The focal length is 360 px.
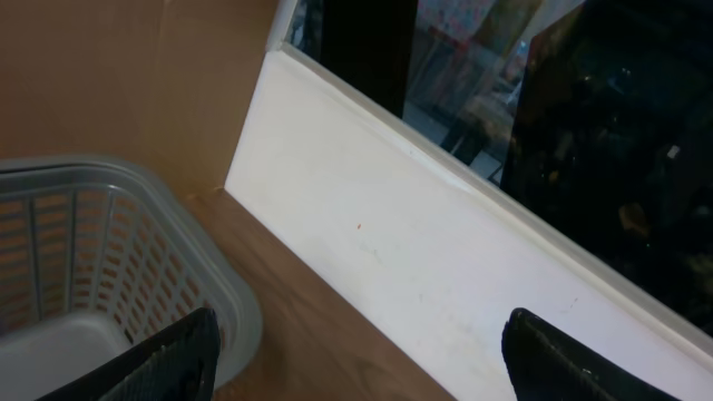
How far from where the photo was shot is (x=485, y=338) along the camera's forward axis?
25.81 inches

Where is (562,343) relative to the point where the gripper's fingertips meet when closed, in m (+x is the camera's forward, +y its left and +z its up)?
(-0.023, -0.042, 0.005)

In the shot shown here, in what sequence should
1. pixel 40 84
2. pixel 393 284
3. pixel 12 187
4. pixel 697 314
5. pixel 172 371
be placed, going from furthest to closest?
pixel 393 284 → pixel 697 314 → pixel 40 84 → pixel 12 187 → pixel 172 371

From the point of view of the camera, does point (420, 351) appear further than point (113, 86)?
Yes

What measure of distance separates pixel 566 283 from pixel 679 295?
0.484 ft

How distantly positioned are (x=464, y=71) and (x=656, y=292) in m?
0.440

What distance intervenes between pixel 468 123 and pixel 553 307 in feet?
1.077

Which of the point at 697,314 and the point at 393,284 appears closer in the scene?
the point at 697,314

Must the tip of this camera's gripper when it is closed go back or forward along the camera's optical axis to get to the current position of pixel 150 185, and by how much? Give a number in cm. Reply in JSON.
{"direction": "forward", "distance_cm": 31.0}

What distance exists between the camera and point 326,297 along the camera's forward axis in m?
0.781

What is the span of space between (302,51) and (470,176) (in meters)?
0.404

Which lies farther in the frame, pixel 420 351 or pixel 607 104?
pixel 420 351

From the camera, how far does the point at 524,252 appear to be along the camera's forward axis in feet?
1.895

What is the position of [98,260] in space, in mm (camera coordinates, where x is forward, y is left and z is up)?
(460, 335, -76)

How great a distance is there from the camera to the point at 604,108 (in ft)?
1.629

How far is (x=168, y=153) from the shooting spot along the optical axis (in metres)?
0.696

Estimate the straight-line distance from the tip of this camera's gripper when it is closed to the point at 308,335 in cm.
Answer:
63.8

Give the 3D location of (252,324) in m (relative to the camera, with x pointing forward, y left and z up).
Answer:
(0.336, 0.100, -0.115)

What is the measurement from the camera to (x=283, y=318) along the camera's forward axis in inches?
27.28

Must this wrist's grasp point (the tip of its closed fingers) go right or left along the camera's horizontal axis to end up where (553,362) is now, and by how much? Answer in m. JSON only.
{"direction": "right", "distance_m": 0.039}

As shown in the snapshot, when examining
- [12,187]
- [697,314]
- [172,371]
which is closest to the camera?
[172,371]

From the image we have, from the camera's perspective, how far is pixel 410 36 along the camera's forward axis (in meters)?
0.598

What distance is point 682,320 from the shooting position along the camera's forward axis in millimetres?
516

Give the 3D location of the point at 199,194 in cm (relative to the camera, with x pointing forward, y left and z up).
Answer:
(85.1, 37.6, 1.6)

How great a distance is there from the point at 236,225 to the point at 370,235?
12.69 inches

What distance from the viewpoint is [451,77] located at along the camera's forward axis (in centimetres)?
58.5

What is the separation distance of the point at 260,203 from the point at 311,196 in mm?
158
